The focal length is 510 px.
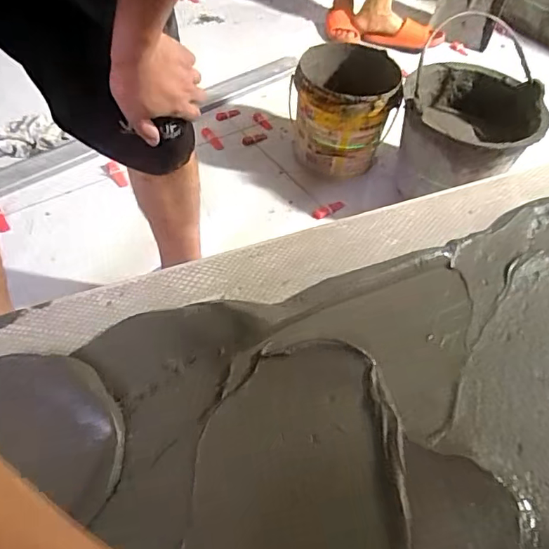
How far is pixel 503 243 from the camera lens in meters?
0.682

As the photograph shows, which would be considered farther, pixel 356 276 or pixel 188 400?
pixel 356 276

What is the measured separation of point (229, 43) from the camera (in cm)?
185.4

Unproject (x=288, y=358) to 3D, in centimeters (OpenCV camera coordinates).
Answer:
(1.5, 8.9, 54.4)

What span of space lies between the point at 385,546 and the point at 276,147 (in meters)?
1.094

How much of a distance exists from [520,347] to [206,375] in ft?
1.168

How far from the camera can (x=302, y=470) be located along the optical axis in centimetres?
47.9

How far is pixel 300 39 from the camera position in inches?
72.56

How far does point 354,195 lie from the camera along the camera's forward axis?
49.33 inches

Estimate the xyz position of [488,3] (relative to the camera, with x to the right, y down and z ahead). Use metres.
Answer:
(0.703, -0.889, 1.679)

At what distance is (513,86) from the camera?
3.823 ft

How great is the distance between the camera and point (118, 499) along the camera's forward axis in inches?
17.75

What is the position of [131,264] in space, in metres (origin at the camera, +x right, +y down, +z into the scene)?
(-0.319, -0.023, 1.143)

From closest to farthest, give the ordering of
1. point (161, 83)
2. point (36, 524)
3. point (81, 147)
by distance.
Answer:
1. point (36, 524)
2. point (161, 83)
3. point (81, 147)

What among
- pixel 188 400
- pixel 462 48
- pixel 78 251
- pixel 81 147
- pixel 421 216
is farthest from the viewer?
pixel 462 48

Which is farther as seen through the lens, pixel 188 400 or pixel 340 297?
pixel 340 297

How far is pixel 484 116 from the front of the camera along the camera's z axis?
1.167m

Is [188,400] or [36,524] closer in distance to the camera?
[36,524]

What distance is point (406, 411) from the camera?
515 millimetres

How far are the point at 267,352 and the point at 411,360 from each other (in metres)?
0.158

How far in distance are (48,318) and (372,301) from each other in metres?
0.366

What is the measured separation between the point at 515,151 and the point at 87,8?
888 mm

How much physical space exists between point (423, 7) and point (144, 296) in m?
1.690
